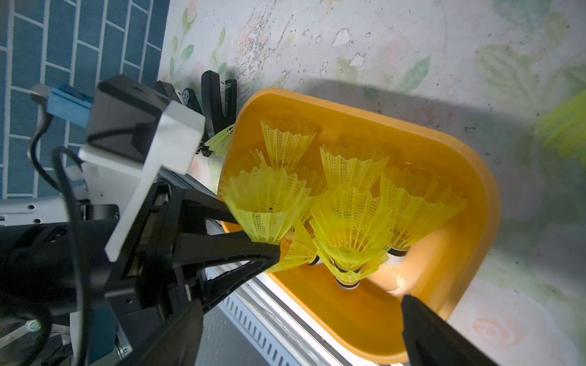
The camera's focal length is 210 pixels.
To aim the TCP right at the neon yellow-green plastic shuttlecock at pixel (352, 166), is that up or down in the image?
up

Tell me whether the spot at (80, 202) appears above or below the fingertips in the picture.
above

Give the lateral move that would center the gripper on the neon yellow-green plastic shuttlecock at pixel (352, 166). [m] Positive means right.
0.047

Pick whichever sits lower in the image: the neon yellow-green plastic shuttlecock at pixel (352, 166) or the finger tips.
the finger tips

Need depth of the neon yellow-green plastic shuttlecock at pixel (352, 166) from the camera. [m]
0.171

